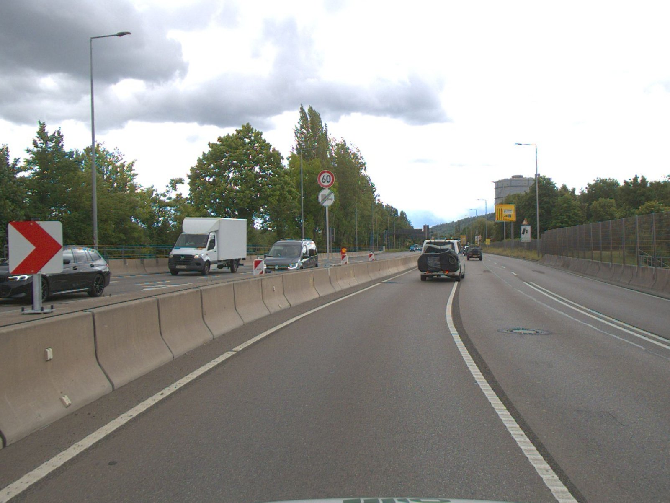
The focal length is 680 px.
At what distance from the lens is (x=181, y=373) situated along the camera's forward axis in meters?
8.20

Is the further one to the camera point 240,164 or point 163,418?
point 240,164

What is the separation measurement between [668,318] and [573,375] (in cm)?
856

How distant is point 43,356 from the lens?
6.01m

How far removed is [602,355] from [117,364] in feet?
22.9

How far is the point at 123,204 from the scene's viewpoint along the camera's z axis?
41.7 m

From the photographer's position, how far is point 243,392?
7.20 meters

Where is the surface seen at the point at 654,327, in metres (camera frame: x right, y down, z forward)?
(6.64, 1.51, 13.82)

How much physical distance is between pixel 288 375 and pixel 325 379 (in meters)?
0.52

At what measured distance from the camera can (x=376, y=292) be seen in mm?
23288

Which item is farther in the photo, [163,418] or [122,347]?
[122,347]

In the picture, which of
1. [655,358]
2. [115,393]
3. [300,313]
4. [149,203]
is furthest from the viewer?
[149,203]

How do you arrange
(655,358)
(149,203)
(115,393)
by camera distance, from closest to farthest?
(115,393) → (655,358) → (149,203)

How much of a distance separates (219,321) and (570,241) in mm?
40365

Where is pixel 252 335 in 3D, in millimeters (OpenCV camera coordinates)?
(-1417, 1371, 11683)

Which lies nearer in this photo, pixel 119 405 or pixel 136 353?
pixel 119 405

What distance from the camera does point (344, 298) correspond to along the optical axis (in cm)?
2028

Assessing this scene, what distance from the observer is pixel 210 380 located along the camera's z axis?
25.5 feet

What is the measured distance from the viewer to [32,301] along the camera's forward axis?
1865 centimetres

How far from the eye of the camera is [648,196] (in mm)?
59616

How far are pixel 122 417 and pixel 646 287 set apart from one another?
2523cm

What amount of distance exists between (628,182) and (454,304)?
49.1m

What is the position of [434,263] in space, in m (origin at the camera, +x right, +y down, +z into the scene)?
(4.38, 0.51, 29.46)
